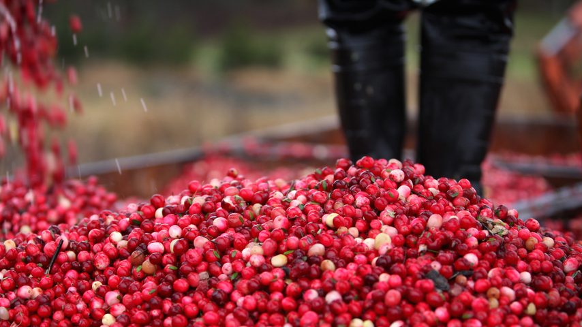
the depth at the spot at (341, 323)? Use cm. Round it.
Roughly 169 cm.

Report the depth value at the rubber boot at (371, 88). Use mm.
Depth: 2060 mm.

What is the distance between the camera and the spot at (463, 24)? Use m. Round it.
Maybe 1.98 m.

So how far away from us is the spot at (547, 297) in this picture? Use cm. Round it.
The spot at (547, 297) sits about 172 cm away.

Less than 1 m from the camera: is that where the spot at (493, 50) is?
Nope

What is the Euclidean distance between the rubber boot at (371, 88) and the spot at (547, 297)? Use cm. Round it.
I'd say 61 cm.

